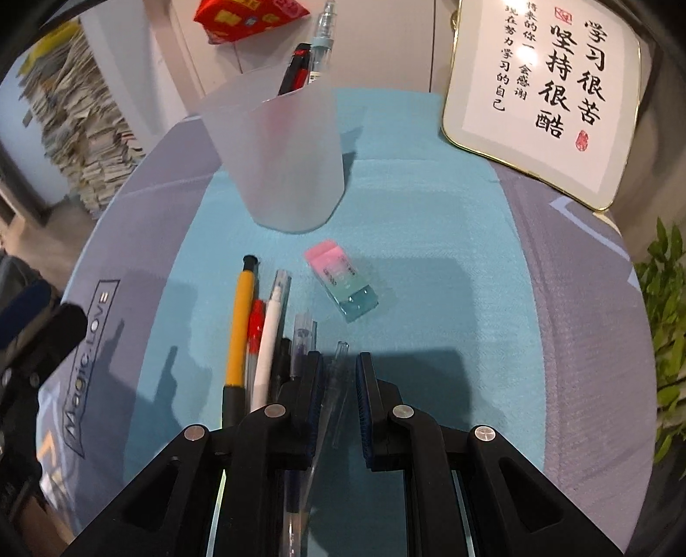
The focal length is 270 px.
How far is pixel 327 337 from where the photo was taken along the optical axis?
138 millimetres

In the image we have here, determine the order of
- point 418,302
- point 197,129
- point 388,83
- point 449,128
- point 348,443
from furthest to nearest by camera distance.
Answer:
point 388,83 > point 197,129 > point 449,128 > point 418,302 > point 348,443

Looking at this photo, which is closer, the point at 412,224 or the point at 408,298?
the point at 408,298

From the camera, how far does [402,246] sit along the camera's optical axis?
0.162 m

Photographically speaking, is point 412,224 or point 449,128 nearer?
point 412,224

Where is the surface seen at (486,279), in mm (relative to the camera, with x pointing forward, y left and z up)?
(146, -87, 0)

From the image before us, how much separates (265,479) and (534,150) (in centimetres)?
28.0

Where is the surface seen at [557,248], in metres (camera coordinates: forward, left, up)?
(0.152, -0.159, 0.024)

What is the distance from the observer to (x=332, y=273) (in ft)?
0.474

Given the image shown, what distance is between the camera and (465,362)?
0.124 meters

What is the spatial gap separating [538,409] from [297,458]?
12.9cm

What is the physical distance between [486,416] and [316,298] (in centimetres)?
11.3

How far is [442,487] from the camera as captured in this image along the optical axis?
0.149 ft

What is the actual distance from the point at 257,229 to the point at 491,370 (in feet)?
0.563

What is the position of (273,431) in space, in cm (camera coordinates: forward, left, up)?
(6.8, 2.1, -4.5)

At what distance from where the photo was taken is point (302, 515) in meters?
0.088

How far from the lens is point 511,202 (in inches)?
6.87

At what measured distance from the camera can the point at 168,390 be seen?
126 millimetres

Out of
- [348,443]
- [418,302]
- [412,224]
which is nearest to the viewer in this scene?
[348,443]

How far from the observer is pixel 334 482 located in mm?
100

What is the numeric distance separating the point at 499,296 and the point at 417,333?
0.189ft

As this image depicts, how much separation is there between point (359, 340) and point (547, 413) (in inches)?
4.63
